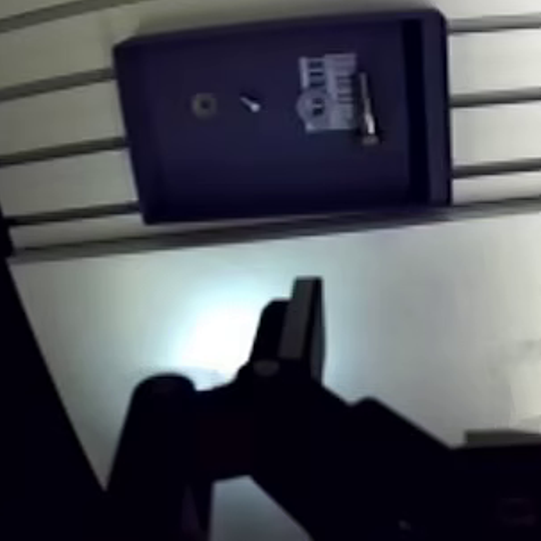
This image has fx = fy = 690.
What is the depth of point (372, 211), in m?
0.459
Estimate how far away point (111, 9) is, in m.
0.422
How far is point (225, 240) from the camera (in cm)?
47.9
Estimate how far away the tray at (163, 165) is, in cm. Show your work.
True size ≈ 20.9 cm
Opposite edges: (125, 130), (449, 107)
Apparent size = sqrt((449 - 125)^2 + (130 - 107)^2) = 325 px
Depth = focal length * true size / apparent size = 690 * 20.9 / 325 = 44.4 cm
